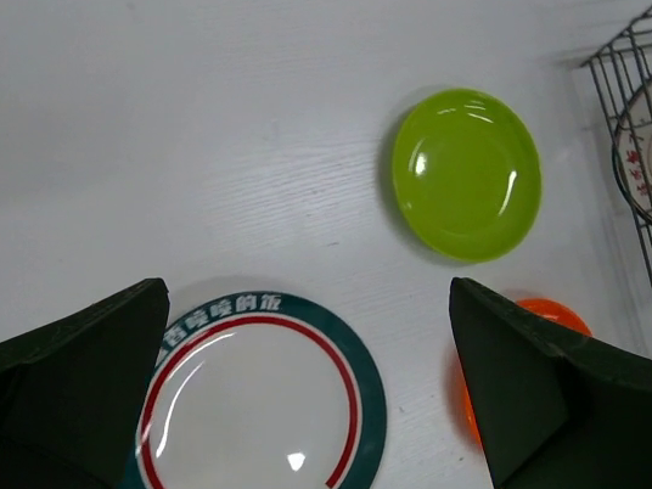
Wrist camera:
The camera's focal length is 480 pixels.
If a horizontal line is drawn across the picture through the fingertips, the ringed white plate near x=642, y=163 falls above it.
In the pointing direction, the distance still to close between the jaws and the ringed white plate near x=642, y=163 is 0.26 metres.
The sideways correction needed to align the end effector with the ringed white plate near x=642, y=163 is 0.31 metres right.
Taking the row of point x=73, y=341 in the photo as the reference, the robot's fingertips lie above it.
